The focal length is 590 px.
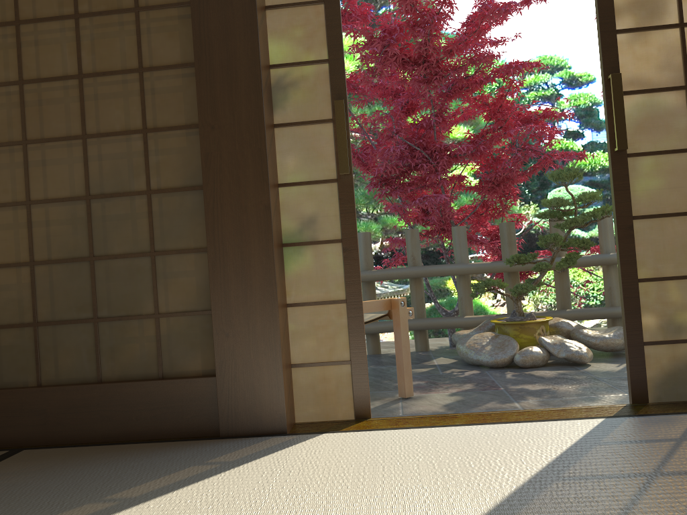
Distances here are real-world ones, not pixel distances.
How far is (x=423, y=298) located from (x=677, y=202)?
109 inches

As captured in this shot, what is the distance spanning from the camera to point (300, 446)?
6.75 feet

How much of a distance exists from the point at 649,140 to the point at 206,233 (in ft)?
5.86

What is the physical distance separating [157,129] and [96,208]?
41 centimetres

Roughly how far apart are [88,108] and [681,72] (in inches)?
94.0

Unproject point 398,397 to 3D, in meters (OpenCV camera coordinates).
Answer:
(0.30, 0.76, 3.22)

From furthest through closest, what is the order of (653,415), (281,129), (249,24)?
(281,129), (249,24), (653,415)

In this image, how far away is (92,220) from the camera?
242cm

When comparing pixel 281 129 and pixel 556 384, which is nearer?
pixel 281 129

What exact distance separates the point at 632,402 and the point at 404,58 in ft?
11.5

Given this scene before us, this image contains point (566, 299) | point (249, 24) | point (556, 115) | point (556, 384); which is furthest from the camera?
point (556, 115)

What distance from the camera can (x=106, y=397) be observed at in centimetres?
235

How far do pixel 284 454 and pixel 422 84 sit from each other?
3828 millimetres

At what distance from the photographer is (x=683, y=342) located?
233cm

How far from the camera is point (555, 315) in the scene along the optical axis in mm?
4788

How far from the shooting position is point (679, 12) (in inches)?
93.0

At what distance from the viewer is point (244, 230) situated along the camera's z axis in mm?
2277

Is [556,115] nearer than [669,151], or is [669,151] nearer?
[669,151]

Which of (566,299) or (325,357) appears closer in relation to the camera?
(325,357)

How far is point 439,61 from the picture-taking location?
4.85 meters

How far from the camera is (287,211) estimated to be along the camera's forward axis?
2472 millimetres

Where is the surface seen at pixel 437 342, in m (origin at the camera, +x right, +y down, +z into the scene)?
(0.98, 0.89, 6.19)

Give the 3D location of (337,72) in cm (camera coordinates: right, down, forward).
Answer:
(-3, -77, 246)
